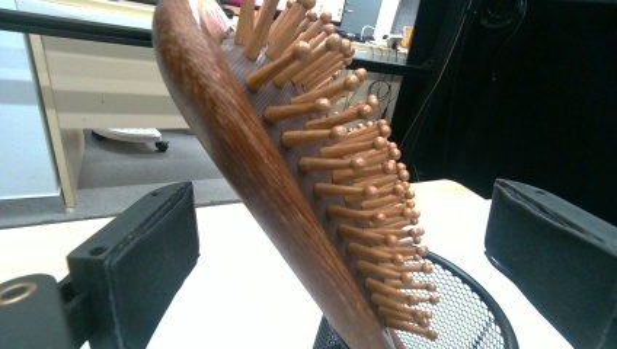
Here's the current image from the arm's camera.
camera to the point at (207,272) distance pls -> About 0.264 m.
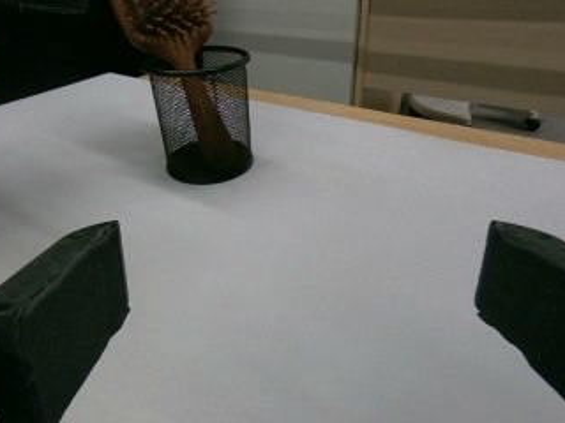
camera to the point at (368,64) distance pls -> About 1.469 m.
